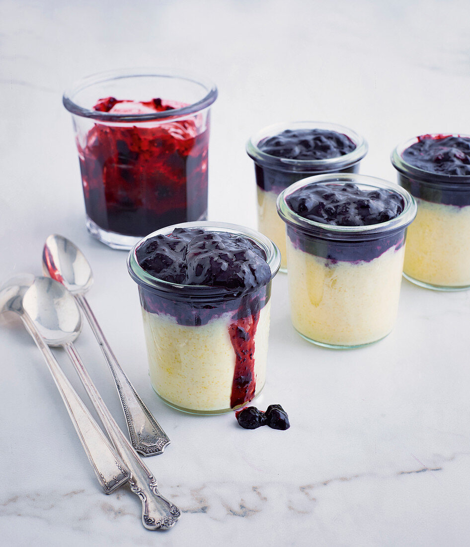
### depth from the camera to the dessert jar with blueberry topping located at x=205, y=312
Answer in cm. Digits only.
35.1

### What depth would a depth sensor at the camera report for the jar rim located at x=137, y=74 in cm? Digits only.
52.6

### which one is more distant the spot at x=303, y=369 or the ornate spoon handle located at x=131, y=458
spot at x=303, y=369

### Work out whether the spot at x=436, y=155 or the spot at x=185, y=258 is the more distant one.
spot at x=436, y=155

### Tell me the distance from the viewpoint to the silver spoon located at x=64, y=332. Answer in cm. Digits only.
42.1

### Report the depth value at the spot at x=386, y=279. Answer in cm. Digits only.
40.4

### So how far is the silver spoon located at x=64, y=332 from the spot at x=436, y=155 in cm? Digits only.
19.4

